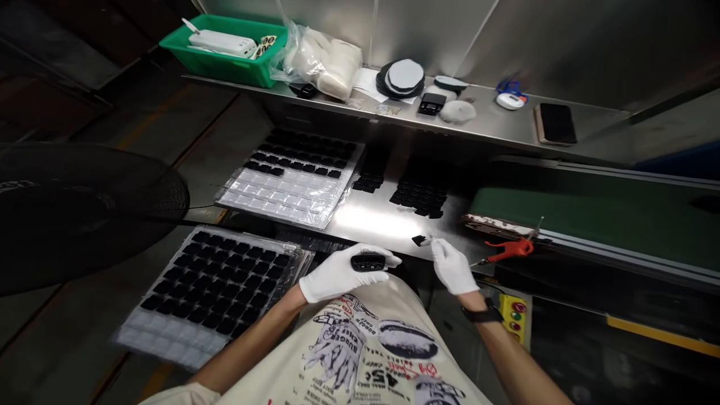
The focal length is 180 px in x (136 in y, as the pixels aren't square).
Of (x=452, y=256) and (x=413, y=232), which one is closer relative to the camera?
(x=452, y=256)

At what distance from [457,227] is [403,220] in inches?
8.92

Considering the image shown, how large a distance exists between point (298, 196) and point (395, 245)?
469 mm

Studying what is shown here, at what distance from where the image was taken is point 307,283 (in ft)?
0.901

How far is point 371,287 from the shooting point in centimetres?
40.6

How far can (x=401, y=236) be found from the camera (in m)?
0.706

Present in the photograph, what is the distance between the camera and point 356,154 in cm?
81.0

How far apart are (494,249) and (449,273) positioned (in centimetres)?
50.1

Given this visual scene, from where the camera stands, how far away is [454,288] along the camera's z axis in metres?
0.346

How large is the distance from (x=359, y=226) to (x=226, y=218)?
55.23 inches

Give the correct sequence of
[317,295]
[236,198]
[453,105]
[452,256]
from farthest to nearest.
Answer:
[236,198]
[453,105]
[452,256]
[317,295]

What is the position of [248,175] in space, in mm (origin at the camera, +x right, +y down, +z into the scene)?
(-483, -156, 754)

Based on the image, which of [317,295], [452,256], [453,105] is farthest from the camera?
[453,105]

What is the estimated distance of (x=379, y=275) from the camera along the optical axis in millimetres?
267

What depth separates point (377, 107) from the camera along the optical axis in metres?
0.425

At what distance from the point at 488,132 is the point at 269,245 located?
87.3 cm

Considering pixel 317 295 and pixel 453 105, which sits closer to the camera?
pixel 317 295

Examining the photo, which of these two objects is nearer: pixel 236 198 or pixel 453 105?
pixel 453 105

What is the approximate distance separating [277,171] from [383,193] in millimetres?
475

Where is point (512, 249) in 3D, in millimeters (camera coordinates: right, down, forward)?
(442, 182, 524)

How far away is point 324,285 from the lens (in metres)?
0.265

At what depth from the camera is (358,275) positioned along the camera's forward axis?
27.0cm

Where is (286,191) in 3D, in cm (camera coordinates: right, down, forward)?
(-30.6, -6.2, 73.4)
